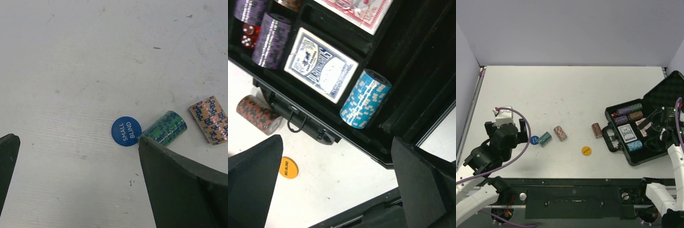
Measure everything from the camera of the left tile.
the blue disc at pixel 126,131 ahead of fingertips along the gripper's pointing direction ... 112 mm
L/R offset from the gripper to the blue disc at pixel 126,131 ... Right: 71 mm
